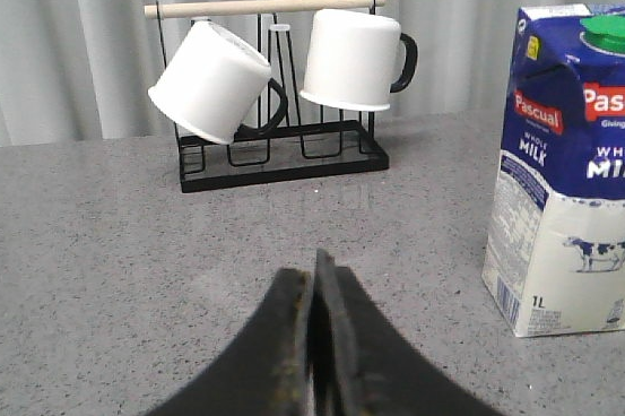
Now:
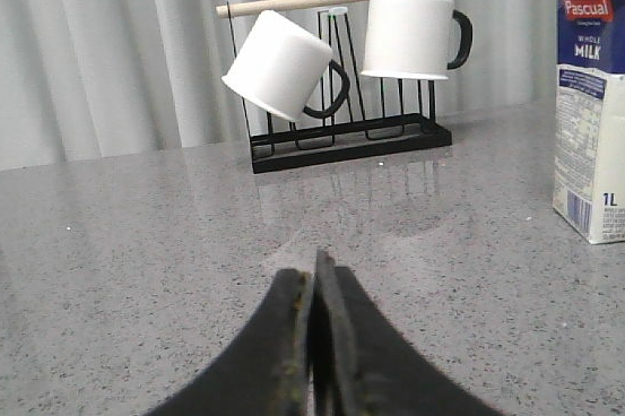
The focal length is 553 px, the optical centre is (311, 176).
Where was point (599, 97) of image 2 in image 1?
[539, 206]
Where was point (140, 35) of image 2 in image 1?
[56, 14]
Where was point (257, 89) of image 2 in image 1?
[185, 111]
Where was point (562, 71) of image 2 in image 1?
[504, 157]
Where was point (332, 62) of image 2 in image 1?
[271, 81]
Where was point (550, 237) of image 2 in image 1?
[478, 324]
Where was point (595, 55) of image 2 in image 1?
[539, 159]
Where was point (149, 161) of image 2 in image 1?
[66, 157]
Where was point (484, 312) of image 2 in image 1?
out of view
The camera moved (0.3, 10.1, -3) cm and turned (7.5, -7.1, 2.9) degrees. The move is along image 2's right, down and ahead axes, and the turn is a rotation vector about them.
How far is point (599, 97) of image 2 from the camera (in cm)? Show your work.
Same point in image 1: (539, 206)
Lens distortion: small
With the camera's turn undone = (539, 206) rotated by (-7.5, 7.1, -2.9) degrees = (632, 269)
Parallax in y = 269 - 97 = 172 px
Pixels from centre = 269 - 176 = 93 px
Depth = (focal length · move down - pixels from centre · move ahead) / parallax = (553 · 10.1 - 93 · (-3)) / 172 = (5585.3 - (-279)) / 172 = 5864.3 / 172 = 34.1 cm
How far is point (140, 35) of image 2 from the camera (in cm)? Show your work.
Same point in image 1: (56, 14)
Lens distortion: small
With the camera's turn undone = (56, 14) rotated by (-7.5, 7.1, -2.9) degrees = (135, 106)
Parallax in y = 106 - 35 = 71 px
Pixels from centre = 106 - 176 = -70 px
Depth = (focal length · move down - pixels from centre · move ahead) / parallax = (553 · 10.1 - (-70) · (-3)) / 71 = (5585.3 - 210) / 71 = 5375.3 / 71 = 75.7 cm
